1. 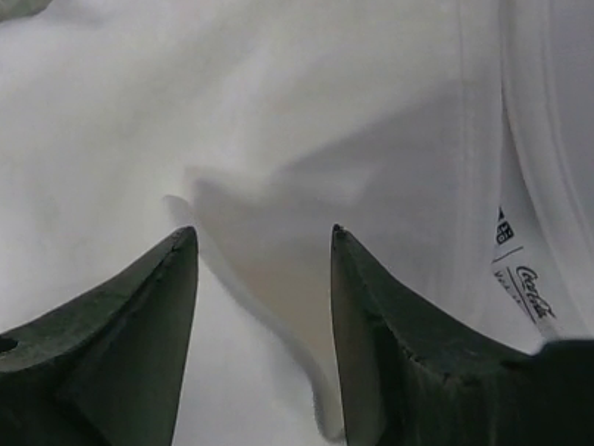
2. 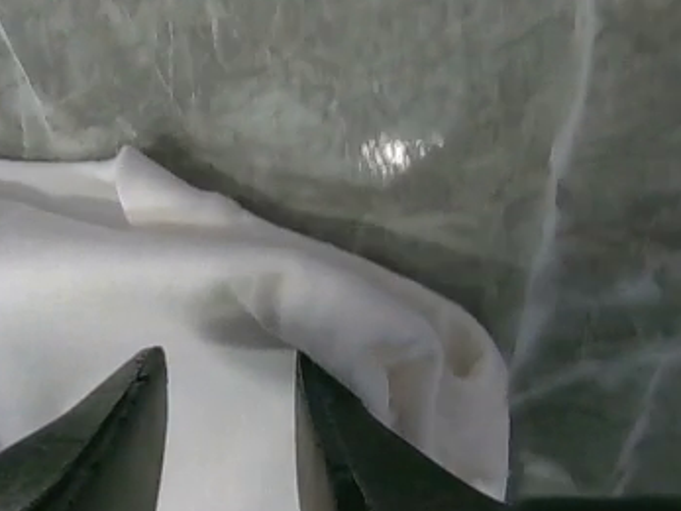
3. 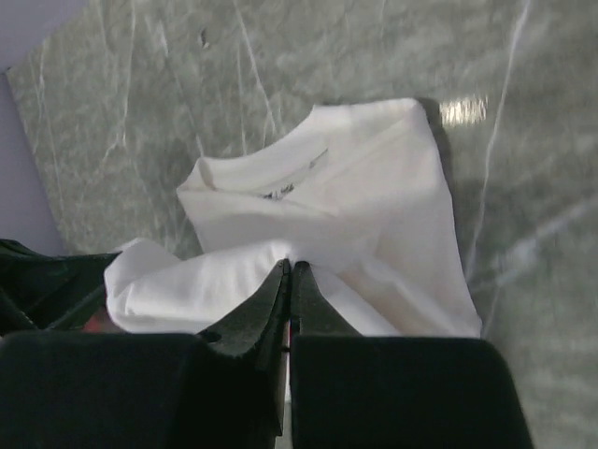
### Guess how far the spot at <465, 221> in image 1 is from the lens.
It's roughly 6.2 inches from the lens.

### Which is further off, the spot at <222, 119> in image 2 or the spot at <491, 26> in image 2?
the spot at <222, 119> in image 2

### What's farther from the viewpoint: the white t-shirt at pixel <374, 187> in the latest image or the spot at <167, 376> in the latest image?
The white t-shirt at pixel <374, 187> in the latest image, it's more distant.

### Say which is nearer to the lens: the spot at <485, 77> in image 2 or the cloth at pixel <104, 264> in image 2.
the spot at <485, 77> in image 2

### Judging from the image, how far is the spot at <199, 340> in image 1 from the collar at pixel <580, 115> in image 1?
Roughly 5.5 inches in a straight line.

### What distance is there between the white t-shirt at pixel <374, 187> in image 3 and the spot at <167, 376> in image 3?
It comes to 8.9 inches.

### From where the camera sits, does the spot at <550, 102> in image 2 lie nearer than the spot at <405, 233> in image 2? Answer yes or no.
yes

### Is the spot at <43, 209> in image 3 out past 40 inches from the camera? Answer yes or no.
no

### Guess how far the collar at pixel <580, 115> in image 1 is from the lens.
It's roughly 5.2 inches from the lens.

